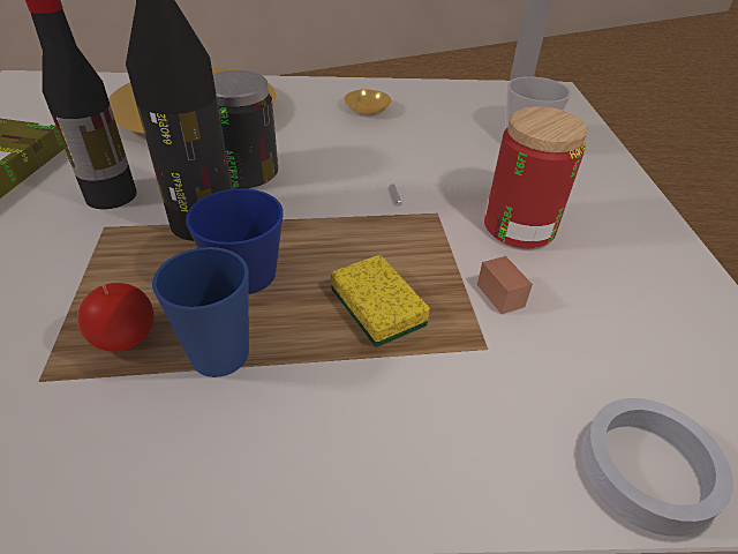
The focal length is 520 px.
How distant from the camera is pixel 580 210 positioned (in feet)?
2.171

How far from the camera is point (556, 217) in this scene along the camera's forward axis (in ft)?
1.882

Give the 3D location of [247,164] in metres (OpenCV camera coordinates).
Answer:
(-0.150, -0.139, 0.646)

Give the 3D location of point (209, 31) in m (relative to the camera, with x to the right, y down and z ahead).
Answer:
(-0.792, -1.216, 2.596)

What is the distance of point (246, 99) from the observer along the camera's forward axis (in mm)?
598

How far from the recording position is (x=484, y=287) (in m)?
0.537

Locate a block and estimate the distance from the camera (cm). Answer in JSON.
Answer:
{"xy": [504, 284], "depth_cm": 50.4}

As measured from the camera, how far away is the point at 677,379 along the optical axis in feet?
1.536

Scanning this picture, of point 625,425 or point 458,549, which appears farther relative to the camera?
point 625,425

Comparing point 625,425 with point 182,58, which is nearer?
point 625,425

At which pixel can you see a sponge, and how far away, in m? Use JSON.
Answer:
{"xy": [379, 300], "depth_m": 0.493}

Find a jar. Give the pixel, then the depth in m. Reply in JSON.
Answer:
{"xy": [247, 127], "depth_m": 0.615}

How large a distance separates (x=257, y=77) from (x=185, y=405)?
0.399 meters

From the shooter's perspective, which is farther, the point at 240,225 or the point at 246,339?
the point at 240,225

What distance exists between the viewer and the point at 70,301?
514 mm

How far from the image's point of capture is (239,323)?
1.378 feet

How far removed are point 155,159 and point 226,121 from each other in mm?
110

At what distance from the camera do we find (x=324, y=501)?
376mm

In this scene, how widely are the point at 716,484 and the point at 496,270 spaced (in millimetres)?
245

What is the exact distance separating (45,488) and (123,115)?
1.893 ft
